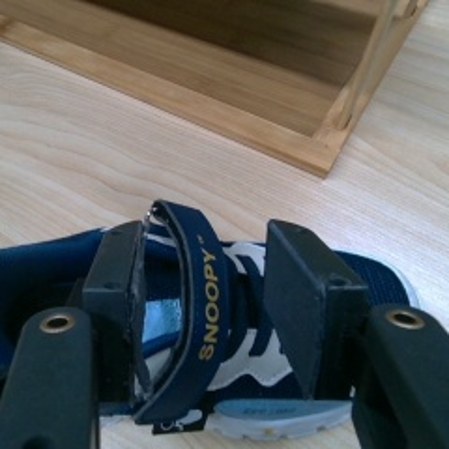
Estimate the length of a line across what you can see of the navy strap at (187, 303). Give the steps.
True size ~ 7.9 cm
Edge pixels: (178, 417), (195, 210)
Size in pixels = sqrt((195 - 178)**2 + (417 - 210)**2) = 208 px
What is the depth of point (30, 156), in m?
0.306
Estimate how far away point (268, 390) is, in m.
0.167
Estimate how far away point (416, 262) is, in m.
0.238
